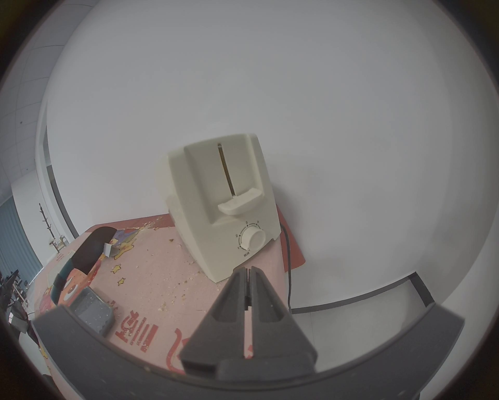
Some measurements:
Q: The dial from the lever, distance, in centimetres? Tell me briefly.
A: They're about 5 cm apart.
Q: Judging by the image, how wide do you think the dial is, in centimetres? Tell me briefly.
A: Roughly 3 cm.
